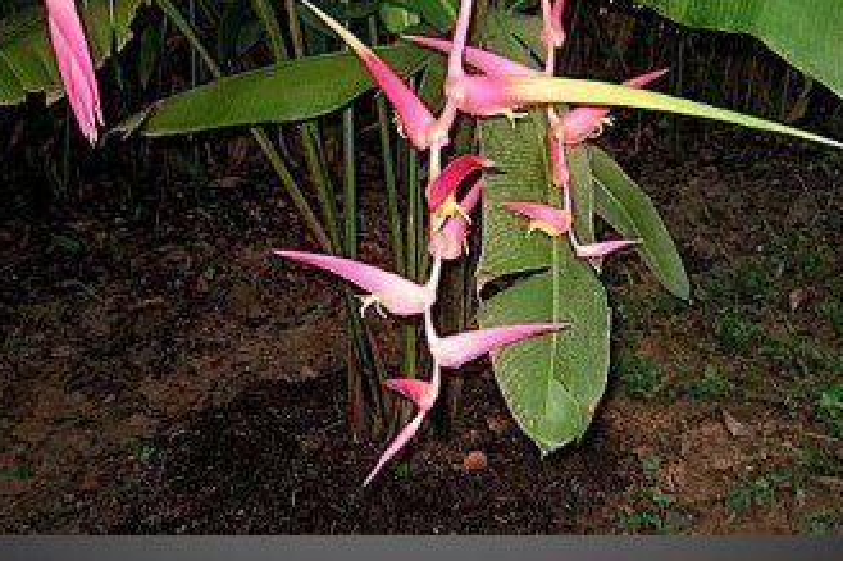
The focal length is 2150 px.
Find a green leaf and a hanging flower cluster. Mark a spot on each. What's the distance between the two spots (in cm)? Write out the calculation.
Green leaf: pixel (544, 265), depth ≈ 268.3 cm
Hanging flower cluster: pixel (462, 172), depth ≈ 262.1 cm
Difference in the image plane ≈ 15.5 cm
Depth difference = 268.3 − 262.1 = 6.2 cm
Total distance = √(difference in the image plane² + depth difference²) = √(15.5² + 6.2²) = 16.7 cm
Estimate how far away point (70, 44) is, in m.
2.641
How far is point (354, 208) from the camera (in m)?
2.873
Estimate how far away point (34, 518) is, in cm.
269.8
